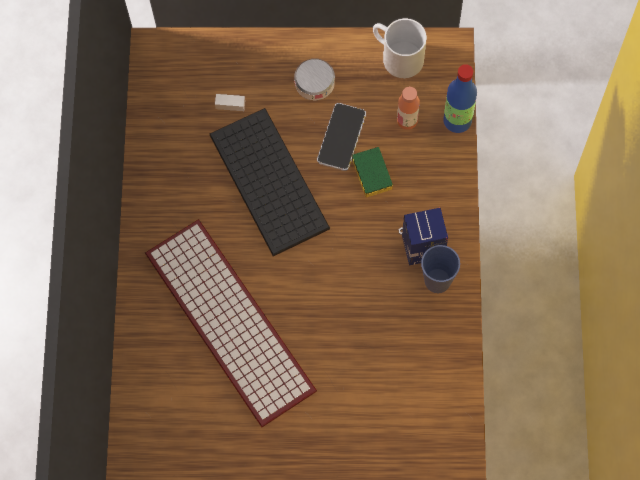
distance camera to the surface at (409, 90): 3.11 metres
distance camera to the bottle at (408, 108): 3.13 metres
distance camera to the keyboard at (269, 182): 3.17 metres
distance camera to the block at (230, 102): 3.22 metres
